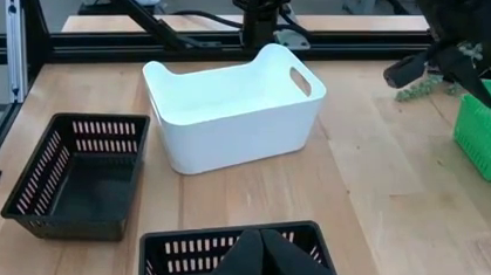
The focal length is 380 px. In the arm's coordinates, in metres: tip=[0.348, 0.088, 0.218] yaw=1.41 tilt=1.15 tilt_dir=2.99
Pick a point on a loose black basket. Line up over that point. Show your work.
Loose black basket: at (188, 265)
Spot straight below the gripper: below the picture
Error right in the picture ~ -0.050 m
Error up in the picture ~ 0.127 m
Picture right, in the arm's axes = (cos(yaw), sin(yaw)) = (cos(1.41), sin(1.41)) = (0.160, 0.987)
Picture up, in the arm's axes = (-sin(yaw), cos(yaw)) = (-0.987, 0.160)
Move = error right * picture right + error up * picture up = -0.050 * (0.160, 0.987) + 0.127 * (-0.987, 0.160) = (-0.133, -0.029) m
New position = tip + move = (0.348, 0.088) + (-0.133, -0.029) = (0.215, 0.059) m
Distance to move = sqrt((-0.133)**2 + (-0.029)**2) = 0.136 m
Lined up before the move (within 0.02 m)? 0.136 >= 0.02, so no
